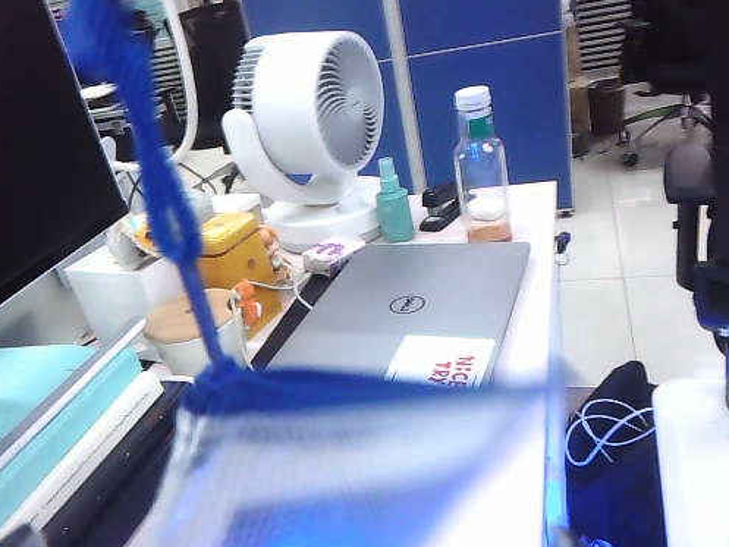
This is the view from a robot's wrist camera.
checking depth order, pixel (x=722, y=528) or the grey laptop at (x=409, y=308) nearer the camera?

Pixel (x=722, y=528)

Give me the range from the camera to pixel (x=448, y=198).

973 millimetres

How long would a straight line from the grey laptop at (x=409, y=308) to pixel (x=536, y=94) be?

1949 millimetres

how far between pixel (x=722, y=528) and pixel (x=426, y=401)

246 millimetres

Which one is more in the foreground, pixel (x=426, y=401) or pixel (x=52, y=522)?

Pixel (x=52, y=522)

